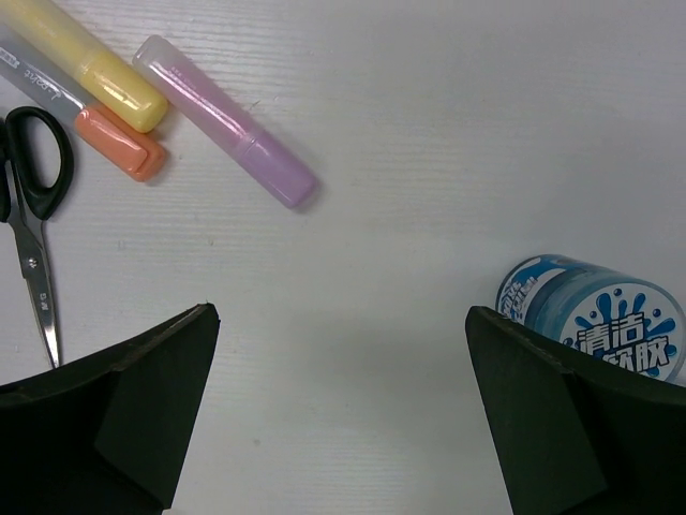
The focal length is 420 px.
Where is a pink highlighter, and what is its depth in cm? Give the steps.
Position in the image: (161, 61)
Opposite edges: (142, 46), (309, 198)
Size in pixels = √((309 − 142)² + (198 − 46)²) = 226 px
Actual size ≈ 11.9 cm
Depth = focal length × actual size / size in pixels = 420 × 11.9 / 226 = 22.1 cm
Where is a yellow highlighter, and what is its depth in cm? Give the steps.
Position in the image: (39, 20)
Opposite edges: (69, 73), (97, 40)
Size in pixels = √((97 − 69)² + (73 − 40)²) = 43 px
Actual size ≈ 2.2 cm
Depth = focal length × actual size / size in pixels = 420 × 2.2 / 43 = 21.5 cm
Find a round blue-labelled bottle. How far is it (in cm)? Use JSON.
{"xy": [611, 315], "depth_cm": 19.0}
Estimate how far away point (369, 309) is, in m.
0.258
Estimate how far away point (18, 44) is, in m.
0.220
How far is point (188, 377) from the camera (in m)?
0.123
